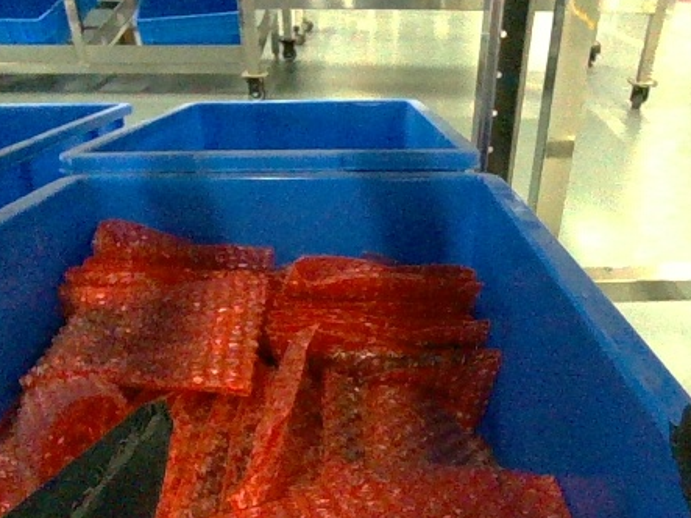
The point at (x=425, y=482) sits 26 centimetres from the camera.
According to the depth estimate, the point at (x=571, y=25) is 70 centimetres from the camera.
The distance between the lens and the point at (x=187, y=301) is 42 centimetres.
